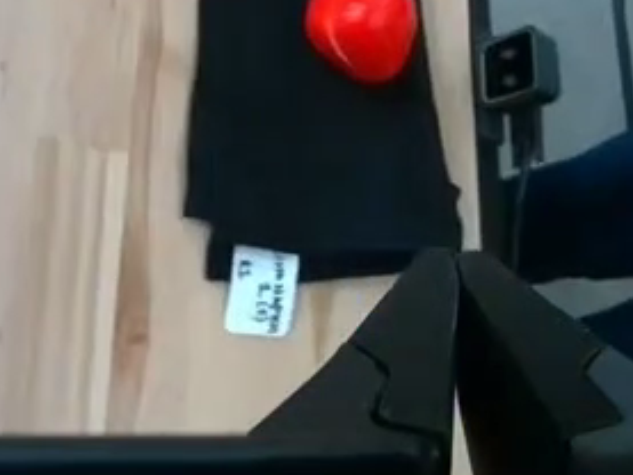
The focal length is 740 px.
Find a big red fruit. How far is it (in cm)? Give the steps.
Position in the image: (359, 7)
Endpoints: (307, 9), (414, 35)
Size in the image = √((414 - 307)² + (35 - 9)²) = 110 px
Actual size ≈ 5.9 cm
Depth = focal length · actual size / size in the image = 740 · 5.9 / 110 = 39.7 cm
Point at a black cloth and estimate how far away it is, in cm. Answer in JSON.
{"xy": [318, 183], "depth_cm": 38.8}
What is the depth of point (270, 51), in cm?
39.4
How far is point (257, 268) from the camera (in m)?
0.363
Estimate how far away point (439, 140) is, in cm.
43.2
